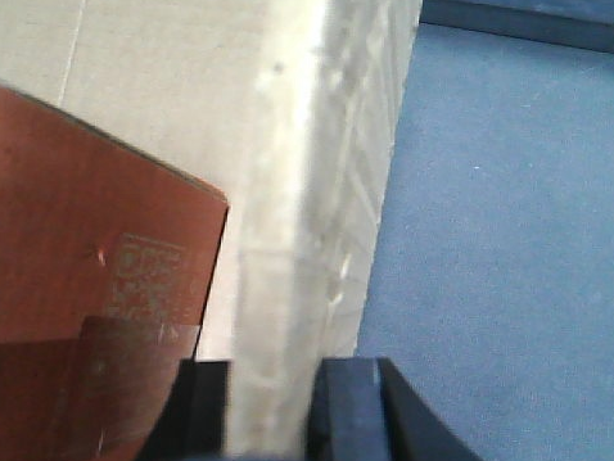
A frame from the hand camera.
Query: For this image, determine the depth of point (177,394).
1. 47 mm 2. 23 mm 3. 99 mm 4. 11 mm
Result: 3
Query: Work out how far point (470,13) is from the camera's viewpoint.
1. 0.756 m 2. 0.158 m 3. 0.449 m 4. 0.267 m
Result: 1
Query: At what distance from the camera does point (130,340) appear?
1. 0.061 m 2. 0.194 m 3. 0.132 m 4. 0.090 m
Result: 2
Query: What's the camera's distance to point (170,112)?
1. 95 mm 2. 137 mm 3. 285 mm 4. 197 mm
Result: 3
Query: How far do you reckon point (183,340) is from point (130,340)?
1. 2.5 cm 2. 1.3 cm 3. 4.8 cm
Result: 3
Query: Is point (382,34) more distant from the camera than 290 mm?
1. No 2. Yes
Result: 1
